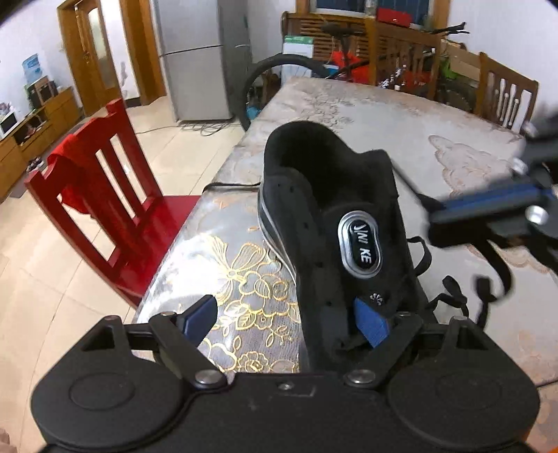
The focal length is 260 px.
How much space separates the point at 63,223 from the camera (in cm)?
42.7

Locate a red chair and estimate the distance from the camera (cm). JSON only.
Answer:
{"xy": [104, 194], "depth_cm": 55.3}

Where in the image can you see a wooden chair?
(505, 93)

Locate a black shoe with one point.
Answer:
[314, 208]

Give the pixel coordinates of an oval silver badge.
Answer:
(359,244)

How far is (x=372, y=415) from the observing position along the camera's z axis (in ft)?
0.146

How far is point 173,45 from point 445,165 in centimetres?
205.0

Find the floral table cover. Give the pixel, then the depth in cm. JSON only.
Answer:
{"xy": [223, 258], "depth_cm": 25.3}

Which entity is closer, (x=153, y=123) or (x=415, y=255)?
(x=415, y=255)

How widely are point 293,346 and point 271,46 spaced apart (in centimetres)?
244.5

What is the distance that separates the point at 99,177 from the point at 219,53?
1517mm

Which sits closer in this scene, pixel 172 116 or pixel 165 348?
pixel 165 348

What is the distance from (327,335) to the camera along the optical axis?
0.140 metres

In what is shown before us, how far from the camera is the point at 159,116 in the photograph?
222.1 cm

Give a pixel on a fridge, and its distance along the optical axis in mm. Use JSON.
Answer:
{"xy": [195, 59], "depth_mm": 1526}

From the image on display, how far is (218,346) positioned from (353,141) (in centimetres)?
35.4

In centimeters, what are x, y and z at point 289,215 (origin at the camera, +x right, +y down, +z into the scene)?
(0.3, -1.5, 18.1)

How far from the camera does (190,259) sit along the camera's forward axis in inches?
9.90

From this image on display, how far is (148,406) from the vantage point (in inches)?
1.66

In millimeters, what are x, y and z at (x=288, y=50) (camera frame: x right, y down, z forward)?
(18, -1297, 1447)

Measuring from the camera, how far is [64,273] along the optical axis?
3.604ft

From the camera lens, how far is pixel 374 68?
92.9 cm

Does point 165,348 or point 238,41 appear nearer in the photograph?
point 165,348
